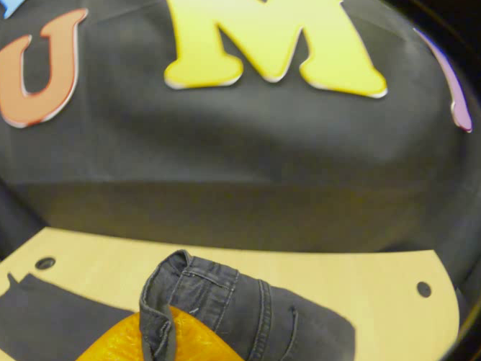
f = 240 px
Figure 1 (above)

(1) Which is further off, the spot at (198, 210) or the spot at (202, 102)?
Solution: The spot at (198, 210).
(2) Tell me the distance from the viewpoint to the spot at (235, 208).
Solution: It's roughly 14.9 inches from the lens.
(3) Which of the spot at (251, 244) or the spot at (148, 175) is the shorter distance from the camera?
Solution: The spot at (148, 175), I think.
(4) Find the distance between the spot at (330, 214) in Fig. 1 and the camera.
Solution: The depth is 15.5 inches.
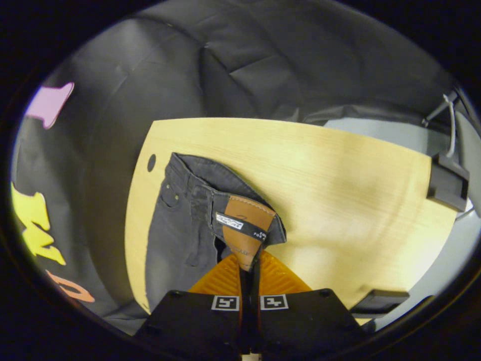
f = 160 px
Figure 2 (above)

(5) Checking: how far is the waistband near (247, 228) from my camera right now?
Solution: The camera is 5.2 inches from the waistband near (247, 228).
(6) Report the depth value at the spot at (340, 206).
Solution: The depth is 6.4 inches.
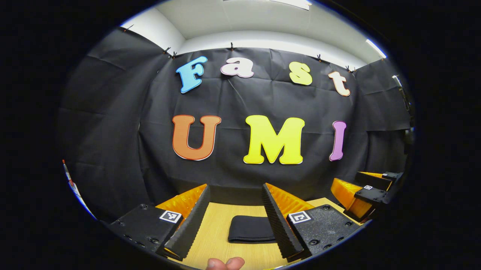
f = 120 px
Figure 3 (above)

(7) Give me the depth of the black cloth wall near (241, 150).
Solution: About 23.4 inches.
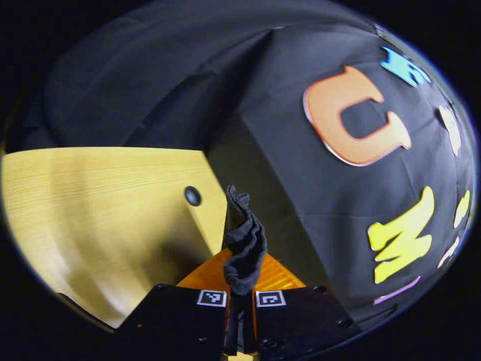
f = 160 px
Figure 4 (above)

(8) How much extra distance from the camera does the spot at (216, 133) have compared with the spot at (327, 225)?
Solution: Estimated 3.9 inches.
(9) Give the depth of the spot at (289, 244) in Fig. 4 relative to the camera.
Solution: The depth is 16.0 inches.
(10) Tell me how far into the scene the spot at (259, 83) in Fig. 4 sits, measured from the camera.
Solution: Roughly 13.7 inches from the viewpoint.
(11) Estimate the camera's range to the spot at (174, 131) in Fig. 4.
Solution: Depth: 19.0 inches.
